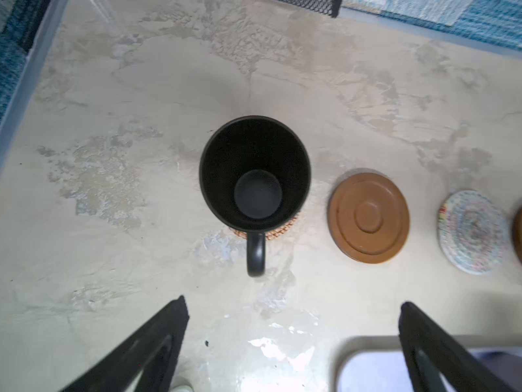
the lacy coaster at x=473, y=231 horizontal offset from tool tip: 252 millimeters right
